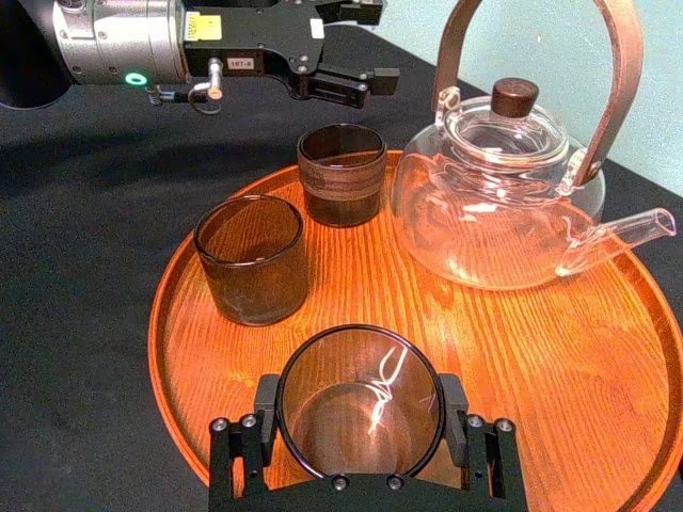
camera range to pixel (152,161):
441 millimetres.
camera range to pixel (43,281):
317 millimetres.
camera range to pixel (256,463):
145 millimetres.
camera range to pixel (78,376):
256 millimetres.
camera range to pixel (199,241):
257 millimetres.
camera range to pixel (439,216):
277 millimetres.
